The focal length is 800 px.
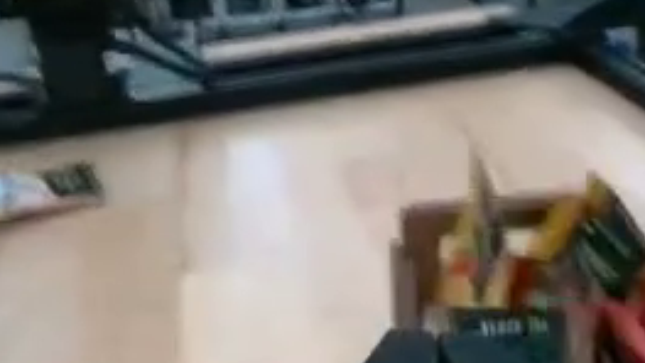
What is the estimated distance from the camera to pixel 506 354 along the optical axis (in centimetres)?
9.0

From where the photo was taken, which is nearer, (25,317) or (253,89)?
(25,317)

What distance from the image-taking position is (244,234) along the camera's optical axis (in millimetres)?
428

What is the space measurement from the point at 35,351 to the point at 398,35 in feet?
1.353

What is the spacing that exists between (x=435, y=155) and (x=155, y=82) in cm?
23.4

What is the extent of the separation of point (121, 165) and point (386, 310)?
0.848ft

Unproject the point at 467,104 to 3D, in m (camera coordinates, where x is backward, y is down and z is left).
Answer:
(-0.575, -0.056, -0.105)

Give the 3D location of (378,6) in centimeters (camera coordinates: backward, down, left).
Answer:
(-219.3, -47.9, -15.6)

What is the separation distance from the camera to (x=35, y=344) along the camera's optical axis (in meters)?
0.354

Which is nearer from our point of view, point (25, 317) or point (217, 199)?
point (25, 317)

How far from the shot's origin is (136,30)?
608 mm

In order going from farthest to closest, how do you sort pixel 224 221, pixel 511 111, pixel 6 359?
1. pixel 511 111
2. pixel 224 221
3. pixel 6 359

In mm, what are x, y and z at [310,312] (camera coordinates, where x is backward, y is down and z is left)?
(-354, 59, 5)

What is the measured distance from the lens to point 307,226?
0.429 meters

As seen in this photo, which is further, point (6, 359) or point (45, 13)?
point (45, 13)

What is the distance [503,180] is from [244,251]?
157 millimetres

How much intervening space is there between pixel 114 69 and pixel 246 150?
0.134 metres

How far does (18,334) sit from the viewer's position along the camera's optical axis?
1.193 feet

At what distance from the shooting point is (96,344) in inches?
13.72

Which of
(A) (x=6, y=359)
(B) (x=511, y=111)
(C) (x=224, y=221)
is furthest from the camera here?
(B) (x=511, y=111)

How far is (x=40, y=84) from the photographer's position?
596 mm

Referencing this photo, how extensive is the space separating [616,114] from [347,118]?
0.610ft

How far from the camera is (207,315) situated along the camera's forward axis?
1.186 feet
